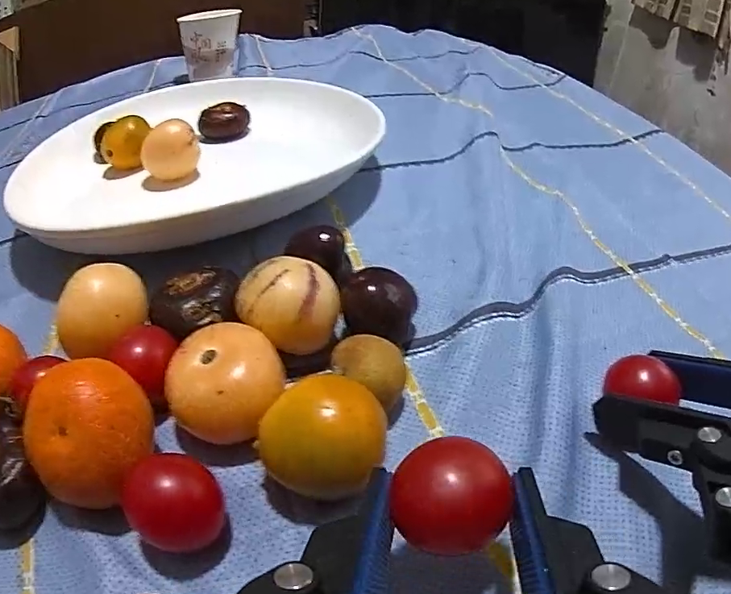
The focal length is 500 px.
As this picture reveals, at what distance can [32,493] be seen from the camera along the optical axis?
0.432 ft

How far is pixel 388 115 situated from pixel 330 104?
74 millimetres

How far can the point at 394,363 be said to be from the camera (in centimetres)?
16.9

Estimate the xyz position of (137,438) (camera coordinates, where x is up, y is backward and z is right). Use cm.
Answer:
(-4.0, -13.5, -7.1)

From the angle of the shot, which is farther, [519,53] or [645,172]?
[519,53]

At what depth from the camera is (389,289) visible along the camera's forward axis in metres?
0.192

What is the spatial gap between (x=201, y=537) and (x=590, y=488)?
0.412 ft

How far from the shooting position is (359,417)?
0.137 metres

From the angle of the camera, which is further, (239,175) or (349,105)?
(349,105)

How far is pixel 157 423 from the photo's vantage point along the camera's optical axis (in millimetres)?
170

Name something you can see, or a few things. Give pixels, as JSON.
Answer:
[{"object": "white plate", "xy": [295, 170]}]

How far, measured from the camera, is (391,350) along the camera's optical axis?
6.78 inches

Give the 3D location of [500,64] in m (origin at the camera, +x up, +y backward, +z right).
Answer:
(0.310, -0.582, 0.163)

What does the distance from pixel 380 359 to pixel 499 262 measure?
106mm

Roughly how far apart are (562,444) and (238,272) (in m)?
0.166

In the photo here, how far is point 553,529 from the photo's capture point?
0.083 m

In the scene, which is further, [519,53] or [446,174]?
[519,53]

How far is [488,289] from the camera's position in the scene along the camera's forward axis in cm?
22.6
